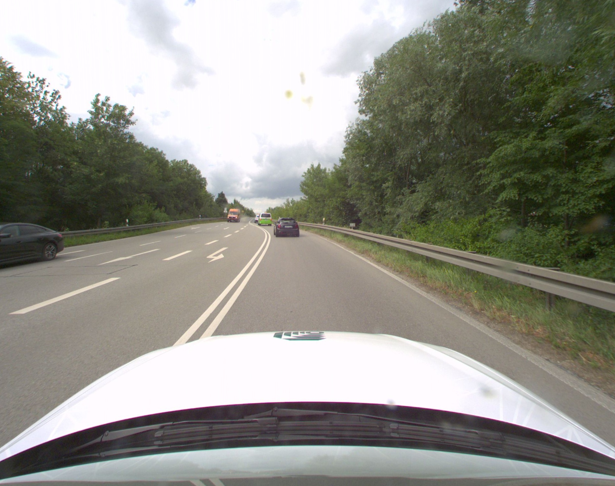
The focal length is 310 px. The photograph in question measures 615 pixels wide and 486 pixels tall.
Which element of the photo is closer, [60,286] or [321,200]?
[60,286]

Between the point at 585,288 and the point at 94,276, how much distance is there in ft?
32.2

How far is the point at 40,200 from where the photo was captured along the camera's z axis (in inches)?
933

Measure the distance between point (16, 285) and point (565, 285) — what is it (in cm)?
1049

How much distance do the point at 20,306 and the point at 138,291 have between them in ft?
6.16

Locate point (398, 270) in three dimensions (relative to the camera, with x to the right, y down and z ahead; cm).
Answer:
(234, 69, 827)

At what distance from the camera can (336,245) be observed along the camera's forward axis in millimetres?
15355

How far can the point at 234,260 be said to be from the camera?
1051 cm

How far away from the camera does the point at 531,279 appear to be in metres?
4.55

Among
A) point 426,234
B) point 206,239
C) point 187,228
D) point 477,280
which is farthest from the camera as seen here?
point 187,228

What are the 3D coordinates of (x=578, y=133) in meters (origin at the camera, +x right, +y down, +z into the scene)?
(9.83, -3.96, 11.35)

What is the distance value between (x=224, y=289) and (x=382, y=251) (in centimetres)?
581

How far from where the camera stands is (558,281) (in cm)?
418

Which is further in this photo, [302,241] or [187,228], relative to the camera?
[187,228]

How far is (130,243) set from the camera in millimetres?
18347

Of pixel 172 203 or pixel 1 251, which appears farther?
pixel 172 203

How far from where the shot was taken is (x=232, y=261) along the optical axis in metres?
10.2

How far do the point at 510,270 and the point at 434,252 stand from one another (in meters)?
2.48

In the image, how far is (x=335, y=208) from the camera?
99.2 ft

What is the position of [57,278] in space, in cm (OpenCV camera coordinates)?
(-650, 90, 785)

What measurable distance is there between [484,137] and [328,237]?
1091 centimetres

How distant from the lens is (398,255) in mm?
9810

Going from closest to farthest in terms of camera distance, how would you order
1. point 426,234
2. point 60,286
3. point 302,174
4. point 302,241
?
point 60,286
point 426,234
point 302,241
point 302,174
